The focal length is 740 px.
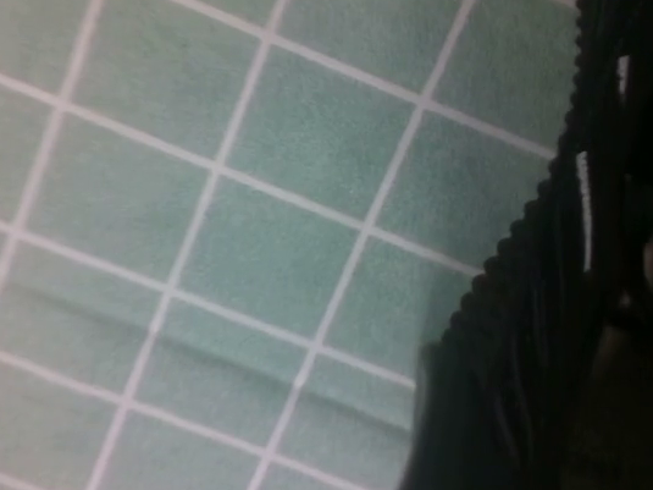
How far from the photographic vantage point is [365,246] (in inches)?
9.18

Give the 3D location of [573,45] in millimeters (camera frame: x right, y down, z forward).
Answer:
(71, -58, 220)

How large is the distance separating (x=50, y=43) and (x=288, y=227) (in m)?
0.090

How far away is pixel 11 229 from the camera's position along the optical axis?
236mm

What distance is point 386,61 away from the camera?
0.223 metres

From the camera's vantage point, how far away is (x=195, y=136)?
22.8 cm

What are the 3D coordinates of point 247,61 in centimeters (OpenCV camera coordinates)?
(-2.4, -5.5, 22.4)

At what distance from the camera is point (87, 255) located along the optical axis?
237mm

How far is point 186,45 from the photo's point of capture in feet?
0.733

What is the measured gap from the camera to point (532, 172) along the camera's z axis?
228 millimetres

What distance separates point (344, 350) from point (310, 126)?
0.072m

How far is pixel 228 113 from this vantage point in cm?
22.6

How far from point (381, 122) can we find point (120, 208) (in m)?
0.086

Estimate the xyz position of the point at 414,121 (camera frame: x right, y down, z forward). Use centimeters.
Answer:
(2.6, -3.7, 22.6)

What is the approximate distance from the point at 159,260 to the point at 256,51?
72mm

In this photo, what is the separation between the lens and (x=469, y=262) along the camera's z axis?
0.233 metres

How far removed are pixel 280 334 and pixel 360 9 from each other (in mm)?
103
